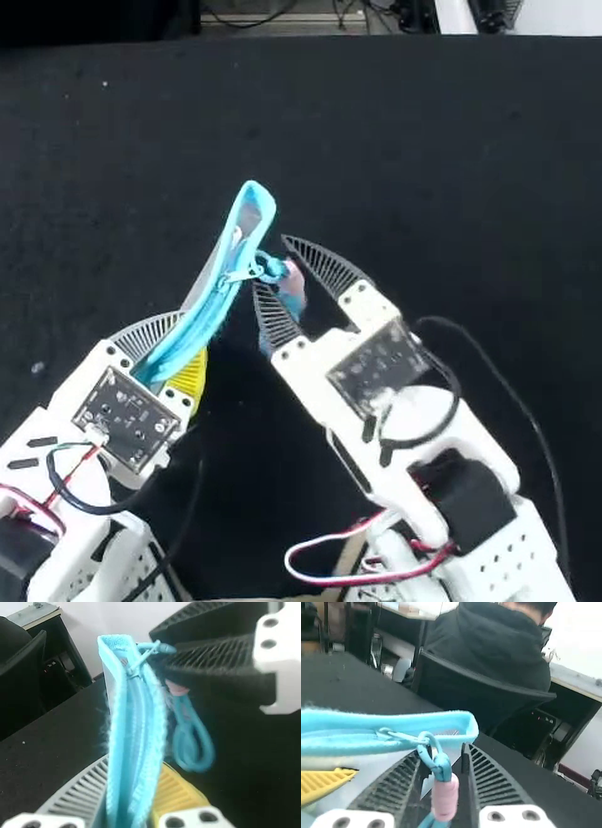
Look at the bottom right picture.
Of the spot at pixel 467,807 and the zip slider @ 383,732, which one is farther from the camera? Tell me briefly.
Farther: the spot at pixel 467,807
The spot at pixel 340,689 or the spot at pixel 312,724: which one is farther away from the camera? Answer in a sentence.
The spot at pixel 340,689 is farther.
How far are the zip slider @ 383,732 and the spot at pixel 312,724 from each other? Tell me briefly.
About 38 mm.
